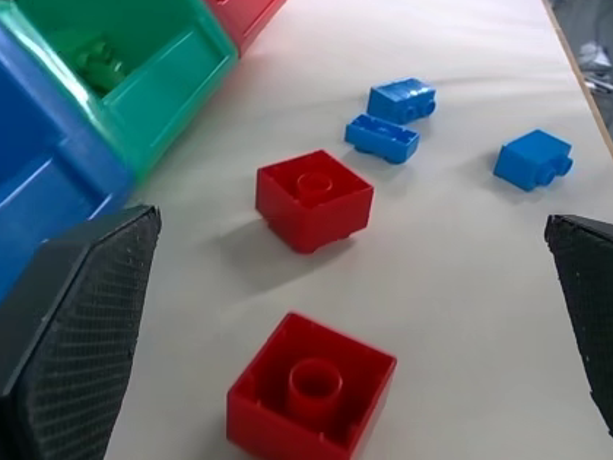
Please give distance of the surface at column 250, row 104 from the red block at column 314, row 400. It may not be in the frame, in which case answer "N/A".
It's about 0.203 m.
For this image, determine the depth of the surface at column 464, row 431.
0.161 m from the camera.
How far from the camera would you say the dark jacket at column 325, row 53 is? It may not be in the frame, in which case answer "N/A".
N/A
